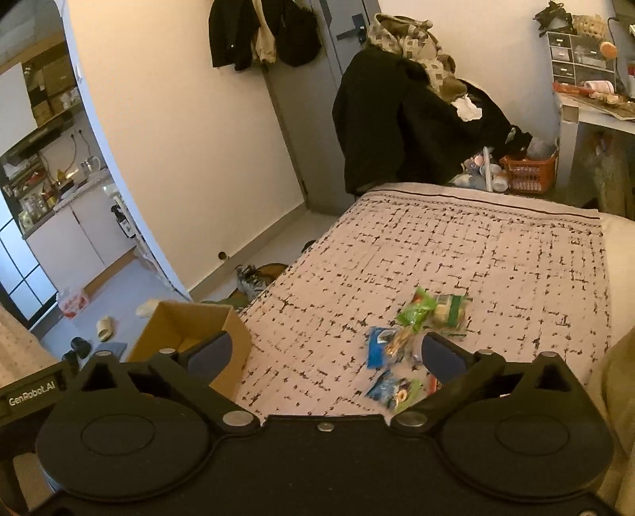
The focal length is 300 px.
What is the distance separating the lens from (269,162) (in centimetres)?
154.2

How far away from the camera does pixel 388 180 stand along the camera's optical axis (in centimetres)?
74.1

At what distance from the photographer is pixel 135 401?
2.11 inches

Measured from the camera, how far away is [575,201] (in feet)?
1.99

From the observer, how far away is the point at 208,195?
131.8 cm

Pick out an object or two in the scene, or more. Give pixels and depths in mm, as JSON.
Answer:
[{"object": "green bag", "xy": [417, 313], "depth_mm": 384}, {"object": "pale green-banded packet", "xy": [450, 313], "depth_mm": 371}, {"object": "box", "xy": [190, 333], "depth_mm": 465}, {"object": "blue-green packet", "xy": [391, 390], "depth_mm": 309}, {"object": "blue packet", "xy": [377, 349], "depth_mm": 364}]

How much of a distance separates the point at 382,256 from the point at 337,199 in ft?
3.74

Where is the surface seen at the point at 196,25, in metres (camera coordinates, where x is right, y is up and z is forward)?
(-0.618, 1.124, 0.978)

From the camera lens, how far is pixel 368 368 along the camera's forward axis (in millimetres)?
366

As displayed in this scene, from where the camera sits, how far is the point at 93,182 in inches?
66.65

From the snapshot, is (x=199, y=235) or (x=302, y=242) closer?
(x=199, y=235)

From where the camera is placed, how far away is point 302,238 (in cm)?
157.8

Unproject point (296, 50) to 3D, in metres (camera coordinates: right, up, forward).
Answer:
(-0.129, 0.922, 1.054)

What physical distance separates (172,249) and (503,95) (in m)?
1.47

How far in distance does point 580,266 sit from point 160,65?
5.082 ft

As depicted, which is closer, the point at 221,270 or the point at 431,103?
the point at 431,103

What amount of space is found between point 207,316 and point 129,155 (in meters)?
0.99

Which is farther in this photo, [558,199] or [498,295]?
[558,199]
